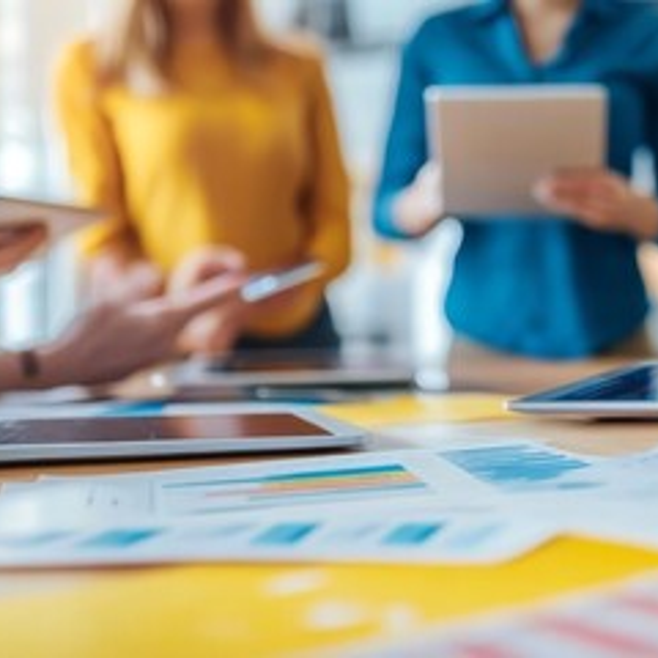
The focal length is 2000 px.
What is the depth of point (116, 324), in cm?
148.7
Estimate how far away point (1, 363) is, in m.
1.42
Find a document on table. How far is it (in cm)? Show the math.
Pixel: (311, 481)
Edges: (4, 497), (590, 464)
Apparent size = sqrt((590 - 4)^2 + (497 - 464)^2) = 587 px
True size ≈ 28.8 cm
Distance = focal length * true size / apparent size = 2000 * 28.8 / 587 = 98.1 cm
